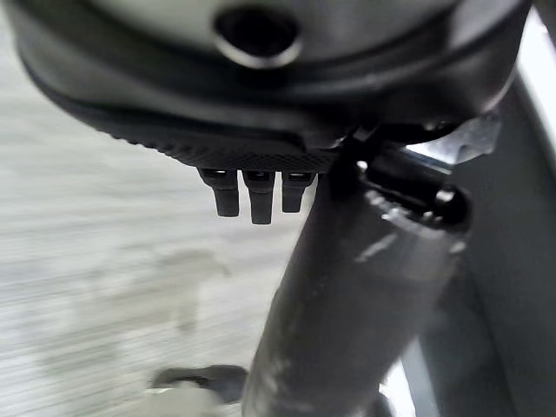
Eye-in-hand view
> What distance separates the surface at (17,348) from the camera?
481 mm
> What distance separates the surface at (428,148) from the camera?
60 mm
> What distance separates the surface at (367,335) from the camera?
72 mm
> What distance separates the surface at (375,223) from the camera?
62 mm
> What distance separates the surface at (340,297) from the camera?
70 mm
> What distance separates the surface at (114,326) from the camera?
539 mm
